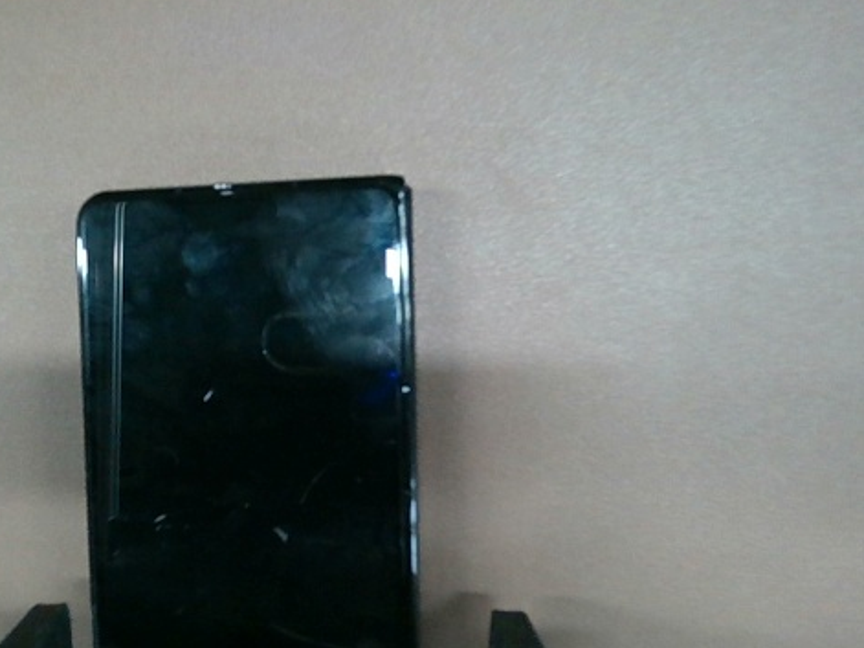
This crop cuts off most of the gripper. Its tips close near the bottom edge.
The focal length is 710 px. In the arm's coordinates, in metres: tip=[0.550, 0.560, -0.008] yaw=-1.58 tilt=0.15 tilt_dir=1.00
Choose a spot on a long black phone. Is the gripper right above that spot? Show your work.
Long black phone: pixel (246, 492)
Spot straight below the gripper: (286, 623)
Gap right in the image ≈ -0.002 m
Gap up in the image ≈ 0.036 m
Image right, in the arm's axes = (cos(yaw), sin(yaw)) = (cos(-1.58), sin(-1.58)) = (-0.009, -1.000)
Image up, in the arm's axes = (-sin(yaw), cos(yaw)) = (1.000, -0.009)
Move = gap right * image right + gap up * image up = -0.002 * (-0.009, -1.000) + 0.036 * (1.000, -0.009) = (0.036, 0.002) m
Goal = tip + move = (0.550, 0.560) + (0.036, 0.002) = (0.586, 0.562) m
Length of the move = sqrt(0.036^2 + 0.002^2) = 0.036 m
Lined up (within 0.02 m)? 0.036 >= 0.02, so no
